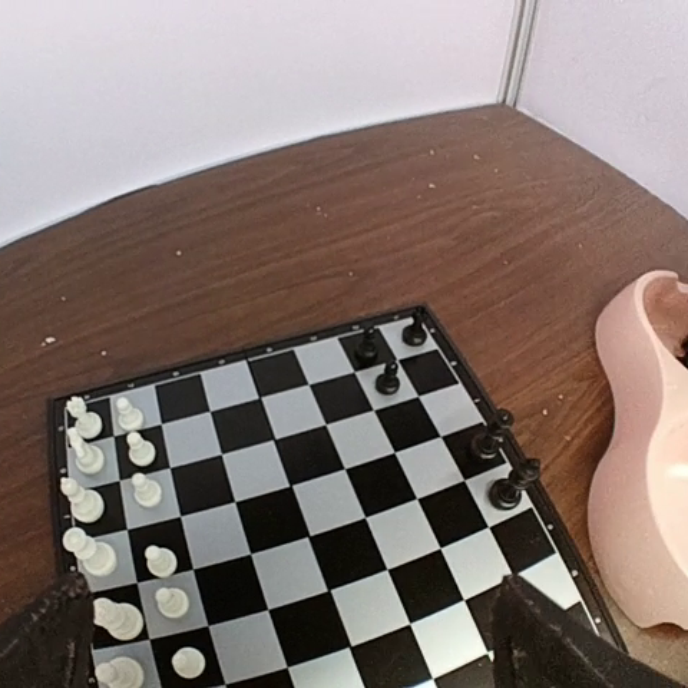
<question>What's the forward offset of the small black-and-pale-grey checked chessboard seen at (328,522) from the fingertips along the tool axis in centimeters? Reply in plain English.</question>
<answer>Ignoring sideways offset, the small black-and-pale-grey checked chessboard is ahead of the fingertips along the approach axis by 12.8 cm.</answer>
<question>Does the hand's line of travel pass the small black-and-pale-grey checked chessboard at a distance of 5 cm or less?</question>
<answer>no</answer>
<question>how far is the white plastic chessmen seen at (96,555) off the gripper centerline, left or right in centimeters? Reply in plain English.</question>
<answer>In the left-right direction, the white plastic chessmen seen at (96,555) is displaced from the claw by 10.4 cm to the left.</answer>
<question>Is the gripper going to be short of the white plastic chessmen seen at (96,555) even after moving 4.8 cm in the direction it points?</question>
<answer>yes</answer>
<question>how far forward must the claw go to be level with the black pawn seen at (508,490)
Use centimeters. Reply in plain English.</question>
<answer>Projected onto the approach axis, the distance from the fingertips to the black pawn seen at (508,490) comes to 12.9 cm.</answer>
